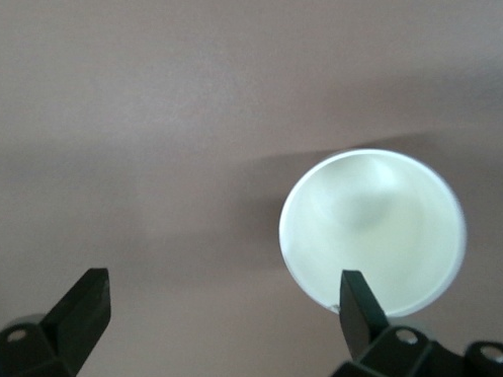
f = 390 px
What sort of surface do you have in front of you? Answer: It is a plain, smooth, greyish-brown surface.
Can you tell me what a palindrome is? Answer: A palindrome is a word or phrase that reads the same forwards and backwards, such as 'level'.
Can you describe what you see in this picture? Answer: A round, white, hollow container sits on a plain greyish-brown surface, with two black fingers reaching in from the bottom corners.
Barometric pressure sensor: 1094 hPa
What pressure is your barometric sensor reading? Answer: The barometric pressure sensor reads 1094 hPa.
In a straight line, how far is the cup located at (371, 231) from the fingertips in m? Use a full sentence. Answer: The gap from the gripper tips to the cup located at (371, 231) is around 0.12 m.
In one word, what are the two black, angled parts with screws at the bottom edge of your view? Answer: Gripper
